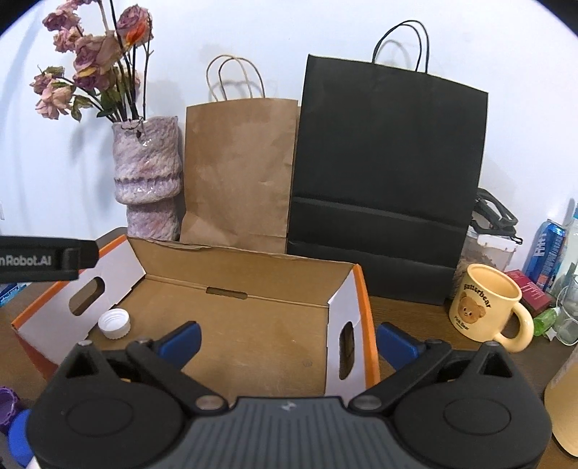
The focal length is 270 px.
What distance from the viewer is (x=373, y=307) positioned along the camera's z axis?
36.2 centimetres

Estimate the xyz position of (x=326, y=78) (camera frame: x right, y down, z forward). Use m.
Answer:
(0.046, -0.234, 0.285)

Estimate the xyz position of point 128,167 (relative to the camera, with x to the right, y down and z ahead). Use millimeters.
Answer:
(-269, -155, 369)

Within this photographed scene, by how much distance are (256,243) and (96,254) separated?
0.30 metres

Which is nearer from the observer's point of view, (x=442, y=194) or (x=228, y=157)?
(x=442, y=194)

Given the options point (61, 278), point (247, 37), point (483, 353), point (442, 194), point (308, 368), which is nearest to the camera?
point (483, 353)

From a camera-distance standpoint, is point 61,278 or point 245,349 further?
point 245,349

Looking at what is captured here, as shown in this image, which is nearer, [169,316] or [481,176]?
[169,316]

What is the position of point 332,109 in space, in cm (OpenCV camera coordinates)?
(5.4, -19.2, 30.1)

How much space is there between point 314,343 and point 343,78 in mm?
330

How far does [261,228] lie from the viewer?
1.384 ft

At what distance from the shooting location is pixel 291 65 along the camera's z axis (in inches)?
14.37

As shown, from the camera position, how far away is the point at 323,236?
1.218 feet

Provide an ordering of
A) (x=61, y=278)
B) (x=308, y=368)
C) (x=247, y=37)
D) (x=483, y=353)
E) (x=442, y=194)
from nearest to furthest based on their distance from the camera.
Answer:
1. (x=483, y=353)
2. (x=61, y=278)
3. (x=308, y=368)
4. (x=442, y=194)
5. (x=247, y=37)

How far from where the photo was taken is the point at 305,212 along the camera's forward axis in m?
0.36

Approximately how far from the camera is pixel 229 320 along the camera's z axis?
0.32m

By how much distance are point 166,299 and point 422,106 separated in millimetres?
423

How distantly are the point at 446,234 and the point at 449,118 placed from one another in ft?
0.52

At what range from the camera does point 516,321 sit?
266mm

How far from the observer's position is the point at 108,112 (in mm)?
337

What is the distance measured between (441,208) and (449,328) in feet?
0.55

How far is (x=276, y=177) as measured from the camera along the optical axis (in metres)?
0.40

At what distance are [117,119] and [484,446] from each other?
55.7 cm
